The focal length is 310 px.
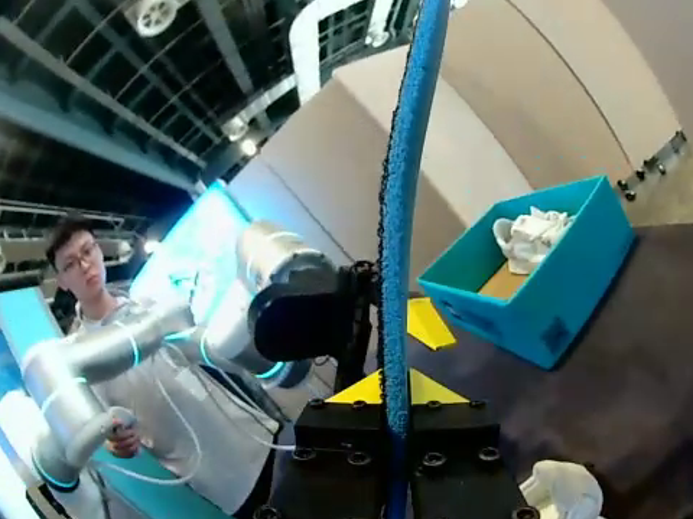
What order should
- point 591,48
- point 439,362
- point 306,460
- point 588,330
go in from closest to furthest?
point 306,460 < point 588,330 < point 439,362 < point 591,48

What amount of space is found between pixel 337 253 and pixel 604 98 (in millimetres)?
2198

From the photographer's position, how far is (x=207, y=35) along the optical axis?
143.85 inches

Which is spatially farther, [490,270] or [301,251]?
[490,270]

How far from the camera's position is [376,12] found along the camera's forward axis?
4.529 metres

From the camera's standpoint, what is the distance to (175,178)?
5804 millimetres

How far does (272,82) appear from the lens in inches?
217.51

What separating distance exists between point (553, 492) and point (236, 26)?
5.809 metres

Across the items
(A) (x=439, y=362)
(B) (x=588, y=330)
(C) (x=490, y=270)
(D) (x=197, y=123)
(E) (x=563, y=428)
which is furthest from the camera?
(D) (x=197, y=123)

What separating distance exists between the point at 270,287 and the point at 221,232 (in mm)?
1565

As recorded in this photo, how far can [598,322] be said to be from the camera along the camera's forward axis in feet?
1.059

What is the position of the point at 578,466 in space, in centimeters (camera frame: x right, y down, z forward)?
(17.3, 16.9, 14.5)

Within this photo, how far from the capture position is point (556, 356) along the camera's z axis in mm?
337

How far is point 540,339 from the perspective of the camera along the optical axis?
1.095ft

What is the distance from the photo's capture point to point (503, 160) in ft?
5.999

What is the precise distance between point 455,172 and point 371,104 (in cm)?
63.3

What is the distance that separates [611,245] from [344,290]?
0.427m

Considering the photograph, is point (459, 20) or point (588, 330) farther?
point (459, 20)

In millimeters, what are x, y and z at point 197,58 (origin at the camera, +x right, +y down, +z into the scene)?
(-2816, -3460, 4033)

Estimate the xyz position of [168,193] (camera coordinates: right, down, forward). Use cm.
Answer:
(-431.7, -151.7, 625.9)

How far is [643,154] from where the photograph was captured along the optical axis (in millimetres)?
1337

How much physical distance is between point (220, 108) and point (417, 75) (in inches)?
284.14
